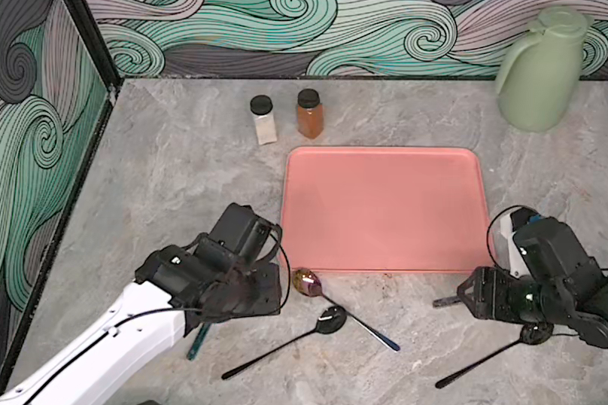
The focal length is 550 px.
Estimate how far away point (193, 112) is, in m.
1.178
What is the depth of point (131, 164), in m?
1.088
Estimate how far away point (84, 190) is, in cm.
104.9
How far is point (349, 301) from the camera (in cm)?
91.0
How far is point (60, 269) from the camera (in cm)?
94.3
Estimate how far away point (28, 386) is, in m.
0.446
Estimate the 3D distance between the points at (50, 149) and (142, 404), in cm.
55.7
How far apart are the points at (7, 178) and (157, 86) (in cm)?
38.6
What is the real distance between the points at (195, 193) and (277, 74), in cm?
35.3
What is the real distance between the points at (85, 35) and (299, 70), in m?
0.458
